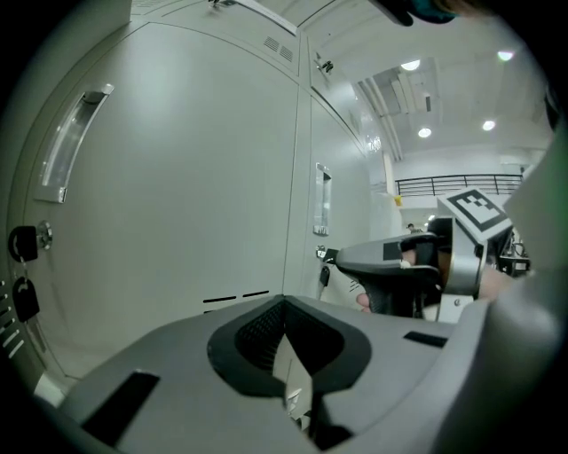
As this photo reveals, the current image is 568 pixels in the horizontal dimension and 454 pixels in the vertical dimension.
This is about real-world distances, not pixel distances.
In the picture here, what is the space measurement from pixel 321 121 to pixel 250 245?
0.25m

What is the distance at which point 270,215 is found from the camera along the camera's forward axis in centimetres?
13.5

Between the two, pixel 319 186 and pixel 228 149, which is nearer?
pixel 228 149

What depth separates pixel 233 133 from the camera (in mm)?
107

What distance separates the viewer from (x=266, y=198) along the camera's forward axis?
0.13m

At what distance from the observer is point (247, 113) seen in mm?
113

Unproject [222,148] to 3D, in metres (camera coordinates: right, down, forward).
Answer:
(-0.053, -0.070, 0.101)

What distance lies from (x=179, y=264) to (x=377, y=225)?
19.12 inches

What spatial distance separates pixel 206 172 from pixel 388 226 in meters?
0.51

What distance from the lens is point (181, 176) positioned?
3.27 inches

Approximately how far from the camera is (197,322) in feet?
0.20

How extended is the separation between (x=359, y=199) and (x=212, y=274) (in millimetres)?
334

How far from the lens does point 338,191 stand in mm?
227

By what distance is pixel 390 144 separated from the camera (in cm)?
398.8

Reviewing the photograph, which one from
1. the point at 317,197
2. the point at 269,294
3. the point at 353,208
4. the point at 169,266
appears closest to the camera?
the point at 169,266

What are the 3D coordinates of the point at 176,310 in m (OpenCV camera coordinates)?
(-0.084, 0.065, 0.078)

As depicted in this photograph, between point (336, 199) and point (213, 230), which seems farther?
point (336, 199)

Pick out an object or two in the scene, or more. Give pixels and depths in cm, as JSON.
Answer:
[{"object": "dark tag", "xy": [325, 277], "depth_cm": 20.0}]
